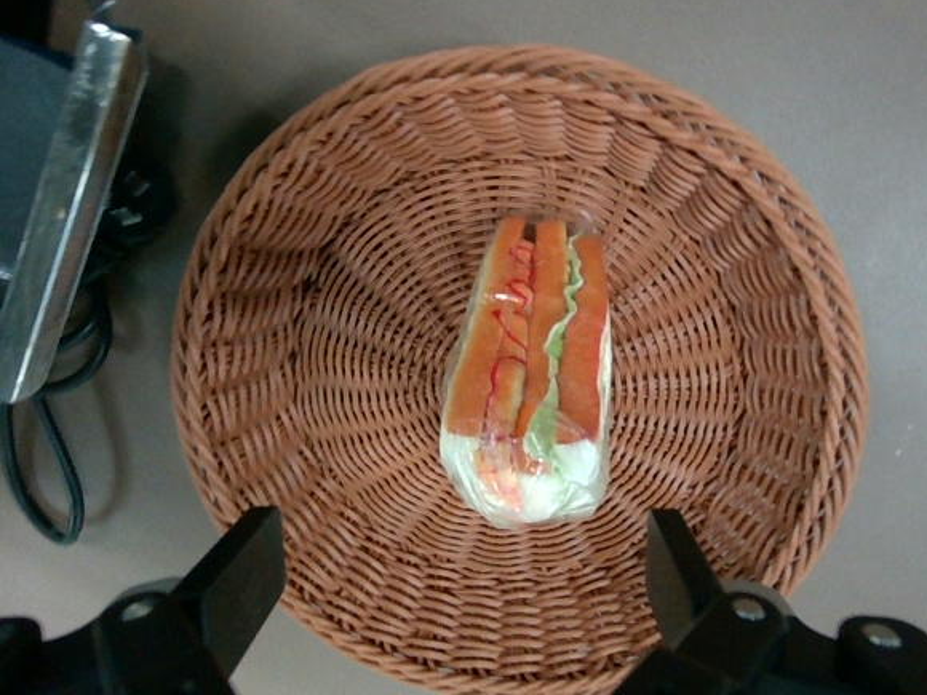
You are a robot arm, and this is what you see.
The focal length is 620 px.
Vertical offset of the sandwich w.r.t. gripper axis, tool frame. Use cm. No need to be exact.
3 cm up
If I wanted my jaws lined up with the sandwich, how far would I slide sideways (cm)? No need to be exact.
2 cm to the right
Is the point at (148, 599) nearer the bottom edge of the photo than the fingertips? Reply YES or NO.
YES
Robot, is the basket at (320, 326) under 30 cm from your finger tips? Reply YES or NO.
YES
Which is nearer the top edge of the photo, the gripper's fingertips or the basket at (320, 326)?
the basket at (320, 326)
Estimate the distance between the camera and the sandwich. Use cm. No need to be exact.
approximately 20 cm
